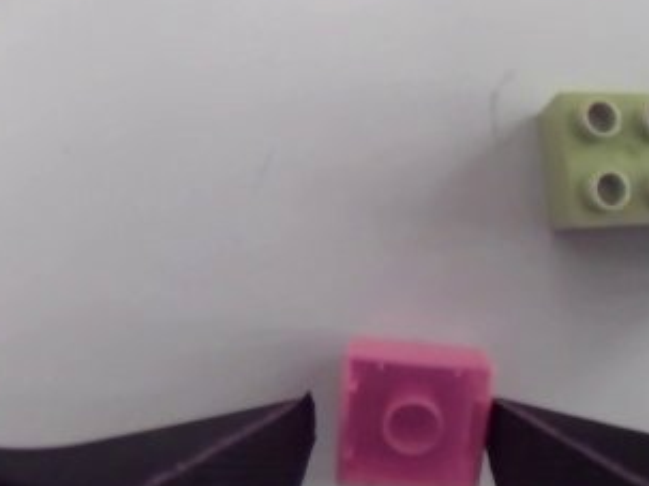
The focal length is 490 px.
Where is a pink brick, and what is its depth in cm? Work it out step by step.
Location: (414, 384)
Edges: (342, 411), (485, 424)
Size in pixels = √((485 - 342)² + (424 - 411)²) = 144 px
True size ≈ 3.1 cm
Depth = focal length × true size / size in pixels = 490 × 3.1 / 144 = 10.5 cm
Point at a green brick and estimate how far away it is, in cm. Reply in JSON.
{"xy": [615, 157], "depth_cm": 9.8}
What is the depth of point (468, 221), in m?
0.119
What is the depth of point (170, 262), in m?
0.122
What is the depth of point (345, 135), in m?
0.119
